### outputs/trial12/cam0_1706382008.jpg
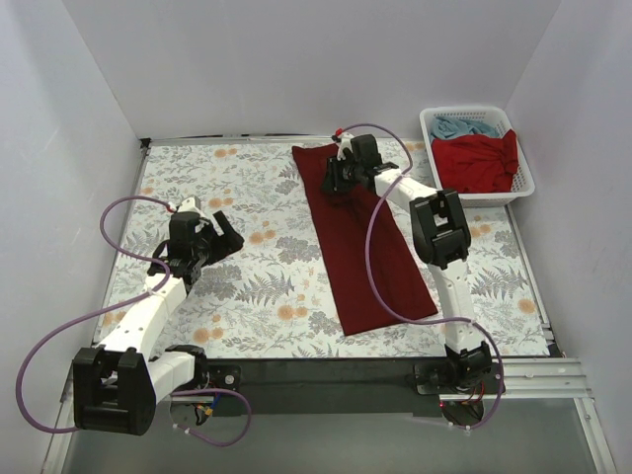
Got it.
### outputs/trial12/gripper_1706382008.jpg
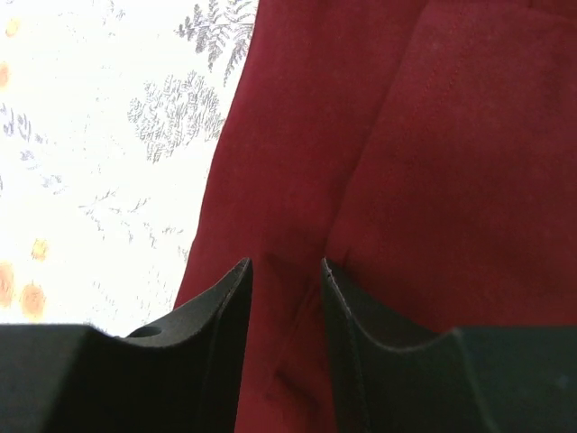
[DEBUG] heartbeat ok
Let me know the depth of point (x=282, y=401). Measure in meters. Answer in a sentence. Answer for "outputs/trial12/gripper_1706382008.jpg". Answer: Point (x=282, y=401) sits about 0.165 m away.
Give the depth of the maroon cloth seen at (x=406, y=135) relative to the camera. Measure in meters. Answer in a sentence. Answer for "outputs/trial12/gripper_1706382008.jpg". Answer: I'd estimate 0.142 m.
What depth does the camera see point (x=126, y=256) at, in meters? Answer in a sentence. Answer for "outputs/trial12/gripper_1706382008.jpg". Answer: It's roughly 0.218 m from the lens.
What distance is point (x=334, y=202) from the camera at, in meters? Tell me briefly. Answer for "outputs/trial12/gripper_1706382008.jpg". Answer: Approximately 0.156 m.
